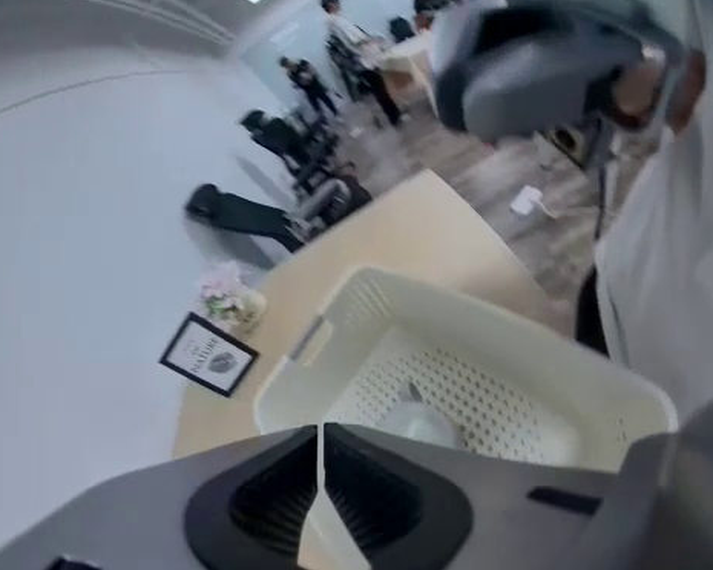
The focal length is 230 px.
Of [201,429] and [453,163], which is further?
[453,163]

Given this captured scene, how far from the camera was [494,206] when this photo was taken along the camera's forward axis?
1.455 meters

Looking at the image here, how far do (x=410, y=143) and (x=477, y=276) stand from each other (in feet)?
8.465

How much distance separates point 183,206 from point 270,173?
1593 millimetres

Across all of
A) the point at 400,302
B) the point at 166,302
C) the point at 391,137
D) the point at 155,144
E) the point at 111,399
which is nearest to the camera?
the point at 400,302

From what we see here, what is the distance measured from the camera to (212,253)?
44.10 inches

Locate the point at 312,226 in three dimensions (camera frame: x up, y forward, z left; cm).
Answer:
(33.7, 128.1, 24.3)

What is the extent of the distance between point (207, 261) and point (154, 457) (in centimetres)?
94.3

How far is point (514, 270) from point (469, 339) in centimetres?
17.0

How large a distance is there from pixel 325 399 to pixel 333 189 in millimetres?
1145

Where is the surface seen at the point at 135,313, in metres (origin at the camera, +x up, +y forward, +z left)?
(-0.081, 0.598, 0.783)

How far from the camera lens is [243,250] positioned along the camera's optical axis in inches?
54.75

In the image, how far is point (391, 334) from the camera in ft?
1.270

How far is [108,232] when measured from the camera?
59.5cm

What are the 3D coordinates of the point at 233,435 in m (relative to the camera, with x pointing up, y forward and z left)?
(-0.359, 0.427, 0.282)

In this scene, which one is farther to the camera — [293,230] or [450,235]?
[293,230]

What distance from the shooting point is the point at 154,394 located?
53.4cm

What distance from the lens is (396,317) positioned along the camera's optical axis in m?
0.383

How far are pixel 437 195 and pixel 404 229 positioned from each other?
117mm

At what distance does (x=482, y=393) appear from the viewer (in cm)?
27.5

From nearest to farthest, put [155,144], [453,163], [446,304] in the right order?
[446,304] < [155,144] < [453,163]

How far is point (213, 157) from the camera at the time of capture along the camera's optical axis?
1540mm

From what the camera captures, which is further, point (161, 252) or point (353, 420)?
point (161, 252)
